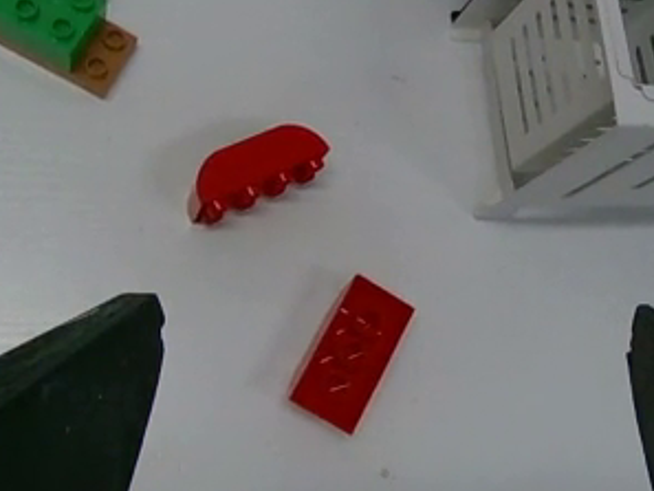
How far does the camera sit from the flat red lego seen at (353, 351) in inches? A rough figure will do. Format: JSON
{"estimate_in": 15}
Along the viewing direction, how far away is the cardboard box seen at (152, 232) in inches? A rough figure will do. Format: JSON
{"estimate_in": null}
